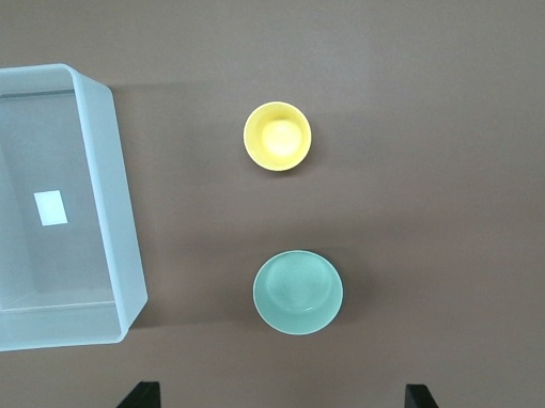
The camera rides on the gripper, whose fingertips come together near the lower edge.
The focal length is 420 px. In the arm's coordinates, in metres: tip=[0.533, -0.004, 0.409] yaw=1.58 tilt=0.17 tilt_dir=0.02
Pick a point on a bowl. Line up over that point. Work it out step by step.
Bowl: pixel (297, 285)
Spot straight below the gripper: (302, 202)
Offset right in the picture ≈ -0.010 m
Offset up in the picture ≈ -0.119 m
Picture right, in the arm's axes = (cos(yaw), sin(yaw)) = (cos(1.58), sin(1.58)) = (-0.009, 1.000)
Picture up, in the arm's axes = (-sin(yaw), cos(yaw)) = (-1.000, -0.009)
Move = offset right × picture right + offset up × picture up = -0.010 × (-0.009, 1.000) + (-0.119) × (-1.000, -0.009) = (0.119, -0.009) m
New position = tip + move = (0.533, -0.004) + (0.119, -0.009) = (0.652, -0.013) m
Length of the move = √(0.119² + (-0.009)²) = 0.119 m
Lined up before the move (within 0.02 m)? 0.119 ≥ 0.02, so no
